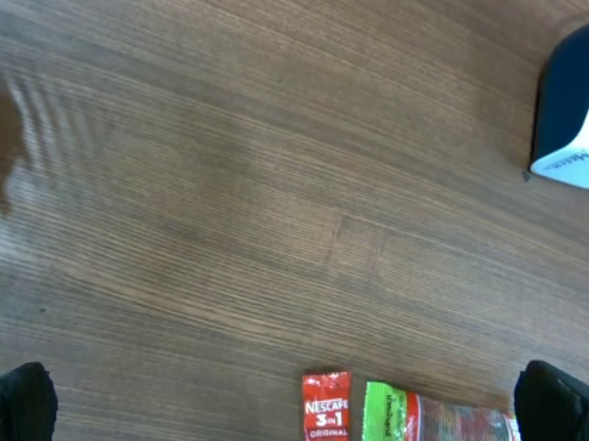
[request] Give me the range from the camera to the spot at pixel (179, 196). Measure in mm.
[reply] 299mm
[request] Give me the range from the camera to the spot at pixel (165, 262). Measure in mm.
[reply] 292mm
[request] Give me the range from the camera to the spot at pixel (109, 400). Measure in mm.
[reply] 274mm
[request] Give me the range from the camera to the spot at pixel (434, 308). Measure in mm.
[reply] 349mm
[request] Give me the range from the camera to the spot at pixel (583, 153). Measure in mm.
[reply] 345mm
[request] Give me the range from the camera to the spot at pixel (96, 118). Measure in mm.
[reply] 288mm
